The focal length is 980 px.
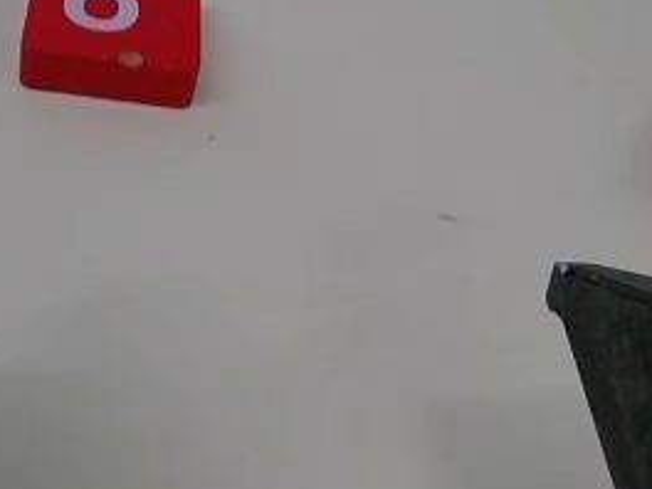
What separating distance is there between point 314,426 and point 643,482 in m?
0.048

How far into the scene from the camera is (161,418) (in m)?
0.126

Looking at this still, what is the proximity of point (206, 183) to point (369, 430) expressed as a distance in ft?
0.166

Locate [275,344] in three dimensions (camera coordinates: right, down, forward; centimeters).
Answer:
(-0.7, 1.4, 14.1)

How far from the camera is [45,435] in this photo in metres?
0.115

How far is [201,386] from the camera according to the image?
0.132 metres

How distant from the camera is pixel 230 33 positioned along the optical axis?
190 mm

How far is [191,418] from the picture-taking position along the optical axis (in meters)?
0.128

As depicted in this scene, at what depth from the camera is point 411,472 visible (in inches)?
5.10

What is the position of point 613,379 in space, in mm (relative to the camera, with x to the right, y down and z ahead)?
(27, 13, 101)

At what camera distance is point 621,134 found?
0.204 meters

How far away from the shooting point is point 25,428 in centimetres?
11.4

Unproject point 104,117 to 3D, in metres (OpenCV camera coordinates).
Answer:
(-0.038, -0.022, 0.164)

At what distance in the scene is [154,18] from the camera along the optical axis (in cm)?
17.3
